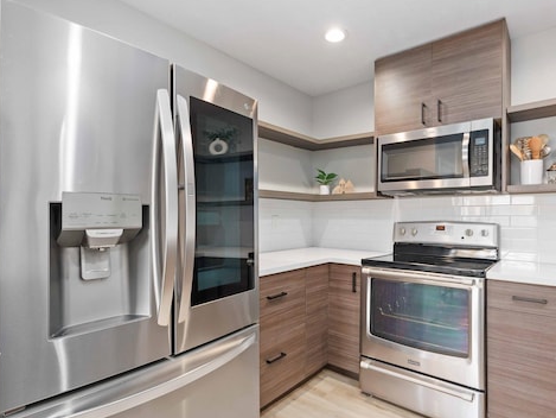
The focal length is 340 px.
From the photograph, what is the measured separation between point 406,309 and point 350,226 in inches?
44.3

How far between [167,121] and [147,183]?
0.22 m

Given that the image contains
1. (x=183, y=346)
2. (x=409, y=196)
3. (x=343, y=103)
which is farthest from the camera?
(x=343, y=103)

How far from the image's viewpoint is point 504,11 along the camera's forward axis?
1.90 m

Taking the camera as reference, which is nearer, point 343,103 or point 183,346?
point 183,346

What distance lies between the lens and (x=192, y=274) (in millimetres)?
1270

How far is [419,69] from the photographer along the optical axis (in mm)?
2310

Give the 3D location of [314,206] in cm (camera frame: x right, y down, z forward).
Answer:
(37, -3, 333)

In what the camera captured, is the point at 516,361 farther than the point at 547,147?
No

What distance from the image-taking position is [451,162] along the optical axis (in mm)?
2100

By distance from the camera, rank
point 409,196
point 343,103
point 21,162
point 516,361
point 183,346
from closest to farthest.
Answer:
point 21,162, point 183,346, point 516,361, point 409,196, point 343,103

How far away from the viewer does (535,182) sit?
6.36ft

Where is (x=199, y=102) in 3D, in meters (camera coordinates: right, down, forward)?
(-0.29, -0.41, 1.35)

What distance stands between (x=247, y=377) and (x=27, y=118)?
4.12ft

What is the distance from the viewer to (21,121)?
0.96m

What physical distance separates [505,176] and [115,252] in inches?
83.5

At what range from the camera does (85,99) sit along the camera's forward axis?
106 cm

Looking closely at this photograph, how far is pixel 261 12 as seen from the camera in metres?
2.04

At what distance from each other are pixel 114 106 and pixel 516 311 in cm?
200

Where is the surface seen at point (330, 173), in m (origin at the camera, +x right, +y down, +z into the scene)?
(0.49, -0.32, 3.12)

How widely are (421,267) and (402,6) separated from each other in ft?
4.94

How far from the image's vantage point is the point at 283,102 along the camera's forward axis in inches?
120

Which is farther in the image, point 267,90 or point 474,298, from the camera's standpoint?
point 267,90
